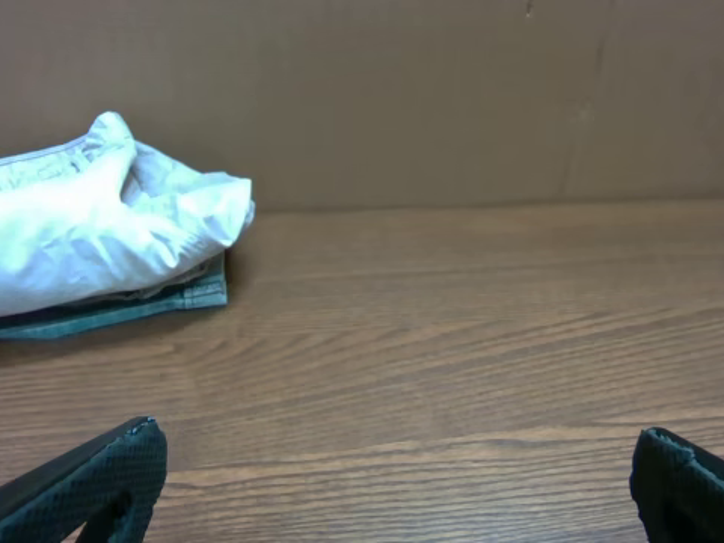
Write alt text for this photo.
A gripper's dark fingers reach over a wood-grain surface with folded fabric at the left, in front of a plain brown wall.
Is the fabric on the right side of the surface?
No, the fabric is on the left side.
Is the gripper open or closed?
The gripper is open, with its two fingers wide apart.
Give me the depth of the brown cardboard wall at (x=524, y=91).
The camera is 56.7 centimetres from the brown cardboard wall at (x=524, y=91).
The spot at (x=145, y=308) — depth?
Somewhere near 42.2 centimetres.
